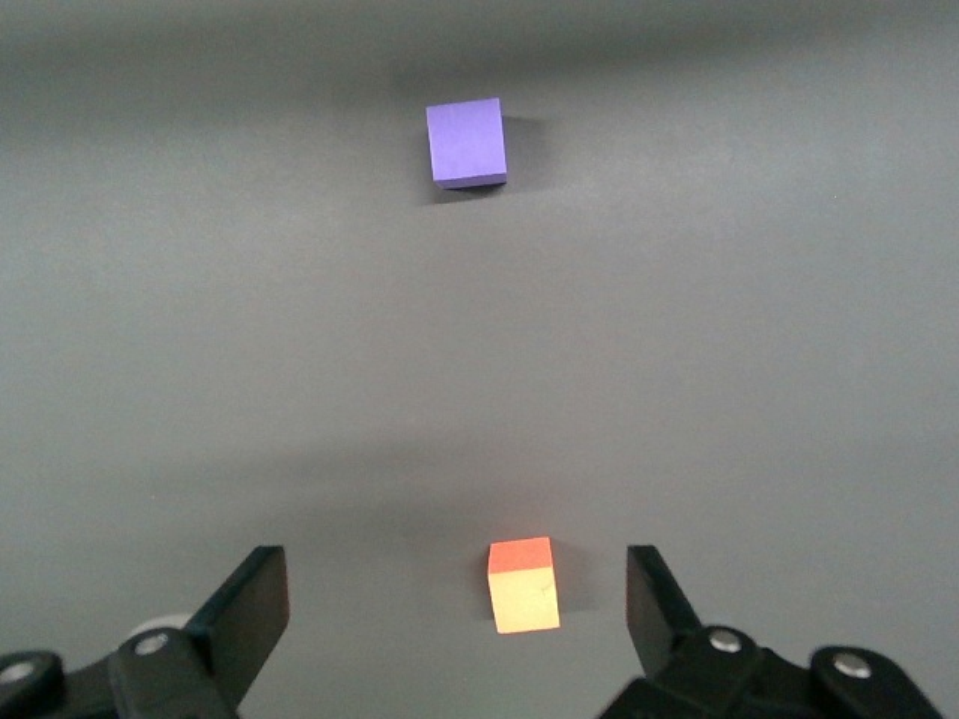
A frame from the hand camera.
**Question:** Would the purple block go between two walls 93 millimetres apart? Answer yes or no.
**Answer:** yes

